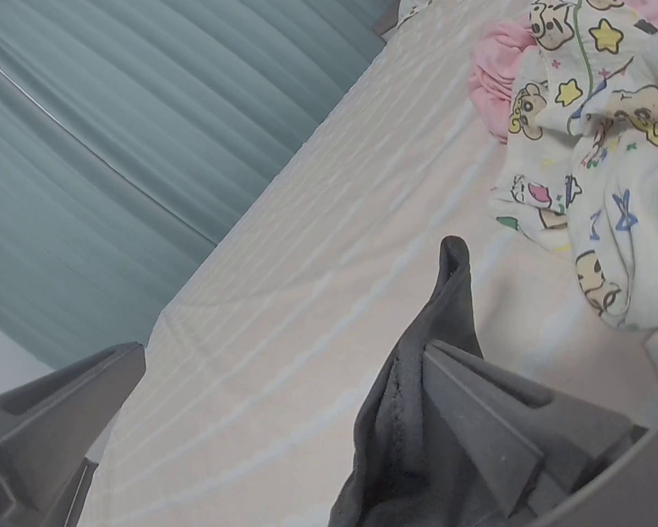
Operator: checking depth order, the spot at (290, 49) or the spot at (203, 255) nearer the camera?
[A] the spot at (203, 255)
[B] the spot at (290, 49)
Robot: B
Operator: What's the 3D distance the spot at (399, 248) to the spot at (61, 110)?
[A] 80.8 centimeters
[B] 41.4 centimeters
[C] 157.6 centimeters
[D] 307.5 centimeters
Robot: C
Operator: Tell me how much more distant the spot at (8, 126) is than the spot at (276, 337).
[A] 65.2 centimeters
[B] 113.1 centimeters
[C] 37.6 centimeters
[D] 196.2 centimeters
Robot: C
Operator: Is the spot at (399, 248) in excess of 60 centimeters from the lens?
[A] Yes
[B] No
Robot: B
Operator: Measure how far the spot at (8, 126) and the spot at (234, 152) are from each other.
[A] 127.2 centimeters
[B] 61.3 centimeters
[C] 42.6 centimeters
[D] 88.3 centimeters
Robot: A
